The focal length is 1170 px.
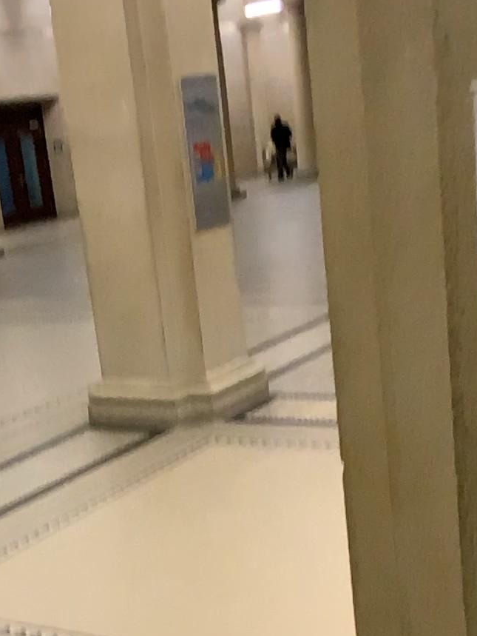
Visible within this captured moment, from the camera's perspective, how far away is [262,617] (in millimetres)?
4120

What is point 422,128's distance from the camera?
77.5 inches

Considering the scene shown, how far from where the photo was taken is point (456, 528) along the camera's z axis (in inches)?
78.4

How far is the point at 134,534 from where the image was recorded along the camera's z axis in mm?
4813

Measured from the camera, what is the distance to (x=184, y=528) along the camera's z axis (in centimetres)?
484

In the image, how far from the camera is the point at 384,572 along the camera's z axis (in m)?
2.19

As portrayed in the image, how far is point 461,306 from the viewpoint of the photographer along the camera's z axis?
188 centimetres

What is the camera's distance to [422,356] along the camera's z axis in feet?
6.79
